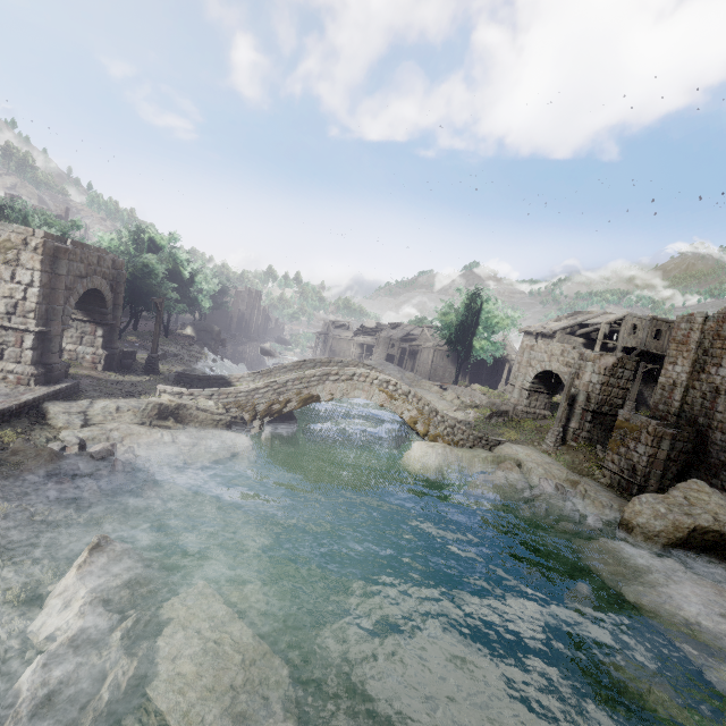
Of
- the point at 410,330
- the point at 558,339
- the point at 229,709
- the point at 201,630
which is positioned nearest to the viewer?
the point at 229,709

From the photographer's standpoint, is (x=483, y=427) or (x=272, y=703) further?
(x=483, y=427)

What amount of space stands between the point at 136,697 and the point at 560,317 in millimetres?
44111

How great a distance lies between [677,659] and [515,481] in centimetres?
944

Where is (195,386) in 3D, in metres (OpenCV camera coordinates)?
(-9.68, 1.35, 21.00)

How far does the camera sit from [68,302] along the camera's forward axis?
52.1 feet

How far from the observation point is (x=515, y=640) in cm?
948

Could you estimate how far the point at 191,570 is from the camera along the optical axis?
9656mm

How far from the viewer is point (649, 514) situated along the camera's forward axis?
13.7 metres

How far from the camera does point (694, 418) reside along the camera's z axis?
1775 cm

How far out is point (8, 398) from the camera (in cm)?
1277

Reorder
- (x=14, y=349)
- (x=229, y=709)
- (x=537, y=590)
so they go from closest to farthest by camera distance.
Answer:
(x=229, y=709), (x=537, y=590), (x=14, y=349)

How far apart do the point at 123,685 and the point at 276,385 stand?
1337cm

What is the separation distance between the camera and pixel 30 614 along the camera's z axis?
6.87 meters

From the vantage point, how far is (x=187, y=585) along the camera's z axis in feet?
28.2

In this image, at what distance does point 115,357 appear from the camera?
20.6 meters

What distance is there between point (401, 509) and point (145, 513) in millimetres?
9542

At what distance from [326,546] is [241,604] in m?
3.79

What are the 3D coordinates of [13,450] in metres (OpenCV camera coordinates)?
(-10.07, 2.53, 10.45)

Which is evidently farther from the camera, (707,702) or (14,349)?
(14,349)

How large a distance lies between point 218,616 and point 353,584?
401 centimetres

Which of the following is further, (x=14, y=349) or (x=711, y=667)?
(x=14, y=349)

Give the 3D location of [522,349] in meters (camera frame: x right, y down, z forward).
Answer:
(12.87, -1.05, 29.31)
